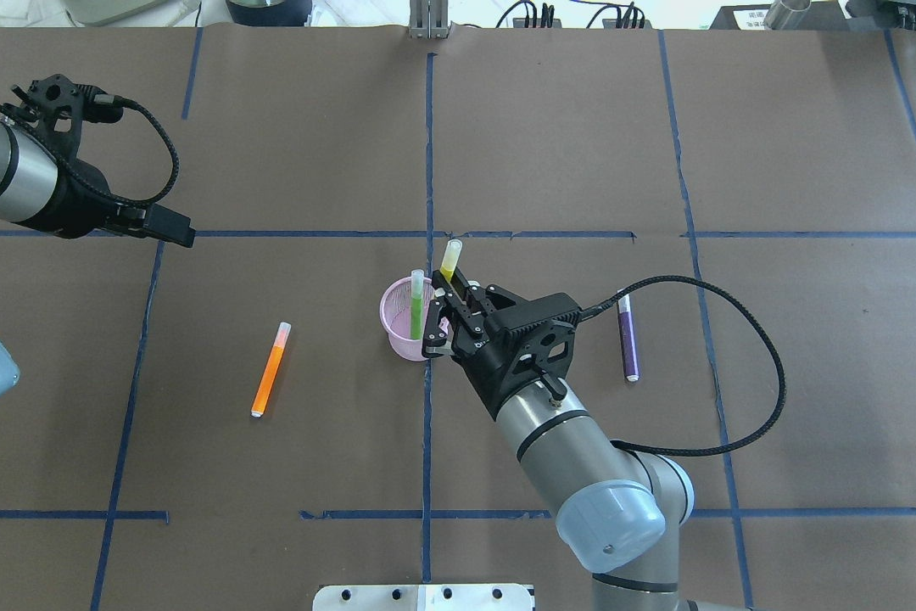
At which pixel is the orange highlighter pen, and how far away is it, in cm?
(284, 327), 83.5 cm
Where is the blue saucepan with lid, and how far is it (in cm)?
(247, 13), 110.4 cm
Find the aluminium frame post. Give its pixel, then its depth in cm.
(429, 19), 99.2 cm
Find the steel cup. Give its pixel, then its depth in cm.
(783, 14), 107.5 cm
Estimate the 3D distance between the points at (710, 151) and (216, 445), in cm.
86.6
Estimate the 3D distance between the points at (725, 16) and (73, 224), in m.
1.137
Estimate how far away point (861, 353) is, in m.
0.837
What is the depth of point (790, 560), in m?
0.738
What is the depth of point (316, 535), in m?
0.746
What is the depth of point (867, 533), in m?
0.754
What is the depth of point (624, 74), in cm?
101.4
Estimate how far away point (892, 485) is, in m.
0.777
